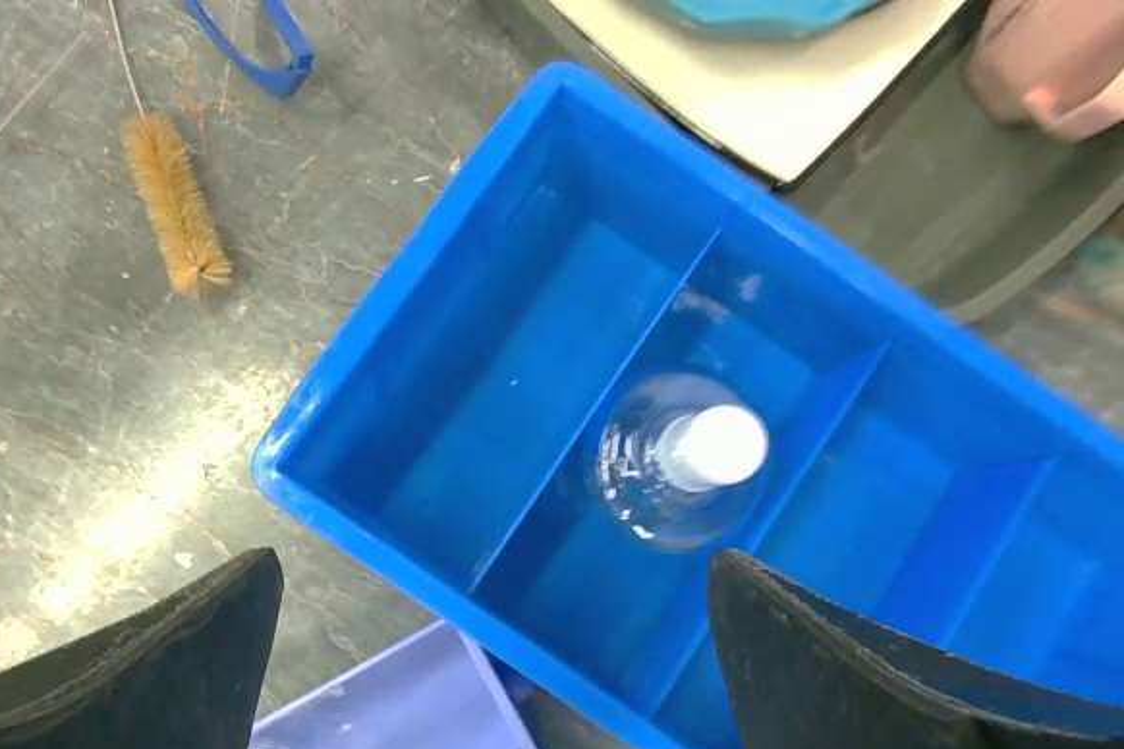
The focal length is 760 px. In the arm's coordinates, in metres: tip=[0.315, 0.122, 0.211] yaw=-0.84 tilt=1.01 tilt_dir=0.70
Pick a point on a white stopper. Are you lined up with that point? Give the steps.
White stopper: at (709, 448)
Spot straight below the gripper: (479, 573)
Offset right in the picture ≈ 0.075 m
Offset up in the picture ≈ 0.040 m
Picture right, in the arm's axes = (cos(yaw), sin(yaw)) = (cos(-0.84), sin(-0.84)) = (0.667, -0.745)
Picture up, in the arm's axes = (-sin(yaw), cos(yaw)) = (0.745, 0.667)
Move = offset right * picture right + offset up * picture up = 0.075 * (0.667, -0.745) + 0.040 * (0.745, 0.667) = (0.080, -0.029) m
New position = tip + move = (0.315, 0.122) + (0.080, -0.029) = (0.395, 0.093) m
Length of the move = sqrt(0.080^2 + (-0.029)^2) = 0.085 m
Lined up (within 0.02 m)? 0.085 >= 0.02, so no
